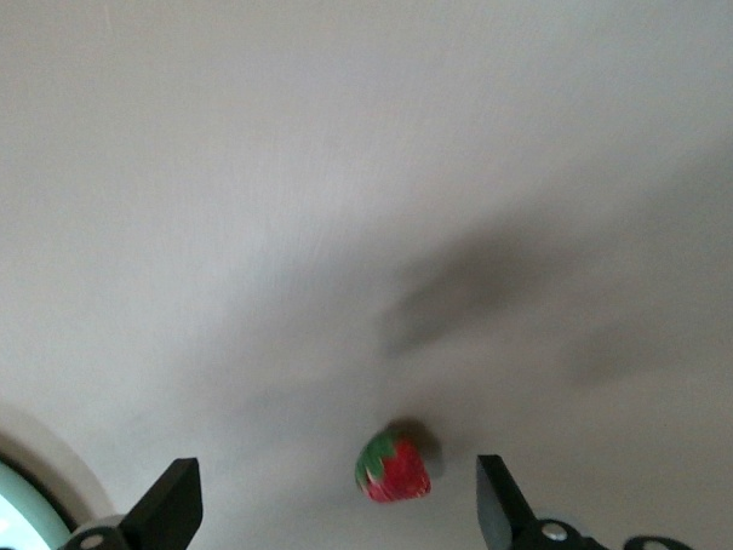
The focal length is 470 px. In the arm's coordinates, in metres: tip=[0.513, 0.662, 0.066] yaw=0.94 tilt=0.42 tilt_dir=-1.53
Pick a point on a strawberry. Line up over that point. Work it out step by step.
Strawberry: at (389, 465)
Where the gripper would land: (389, 375)
Offset right in the image ≈ 0.002 m
Offset up in the image ≈ -0.044 m
Image right, in the arm's axes = (cos(yaw), sin(yaw)) = (cos(0.94), sin(0.94)) = (0.590, 0.808)
Image up, in the arm's axes = (-sin(yaw), cos(yaw)) = (-0.808, 0.590)
Move = offset right · image right + offset up · image up = 0.002 · (0.590, 0.808) + (-0.044) · (-0.808, 0.590) = (0.037, -0.024) m
Target = tip + move = (0.513, 0.662) + (0.037, -0.024) = (0.550, 0.638) m
Length of the move = √(0.037² + (-0.024)²) = 0.044 m
Lined up before the move (within 0.02 m)? 0.044 ≥ 0.02, so no
